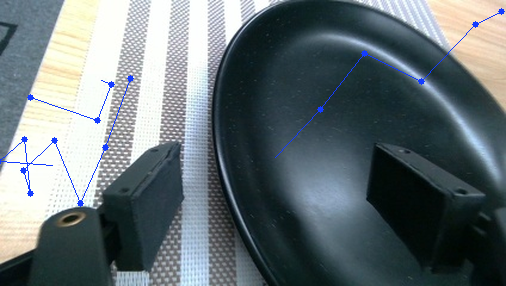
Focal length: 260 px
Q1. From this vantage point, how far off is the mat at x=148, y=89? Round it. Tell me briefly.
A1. The mat at x=148, y=89 is at a depth of 0.13 m.

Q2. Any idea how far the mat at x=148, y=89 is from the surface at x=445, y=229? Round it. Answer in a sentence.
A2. The distance of the mat at x=148, y=89 from the surface at x=445, y=229 is about 0.13 m.

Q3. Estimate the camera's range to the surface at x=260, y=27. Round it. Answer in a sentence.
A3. The distance from the camera to the surface at x=260, y=27 is 0.14 m.

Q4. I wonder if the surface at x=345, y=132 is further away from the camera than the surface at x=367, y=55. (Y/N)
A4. N

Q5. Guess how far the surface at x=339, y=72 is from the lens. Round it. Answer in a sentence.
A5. By my estimate, the surface at x=339, y=72 is 0.17 m from the camera.

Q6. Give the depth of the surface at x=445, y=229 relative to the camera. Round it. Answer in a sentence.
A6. The estimated depth of the surface at x=445, y=229 from the camera is 0.06 m.

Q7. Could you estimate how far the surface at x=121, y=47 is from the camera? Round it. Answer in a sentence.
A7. The camera sees the surface at x=121, y=47 at a depth of 0.13 m.

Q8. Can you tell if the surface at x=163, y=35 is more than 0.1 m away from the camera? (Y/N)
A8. Y

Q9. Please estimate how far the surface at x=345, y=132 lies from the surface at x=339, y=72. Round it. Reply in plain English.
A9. Straight-line distance, the surface at x=345, y=132 to the surface at x=339, y=72: 0.04 m.

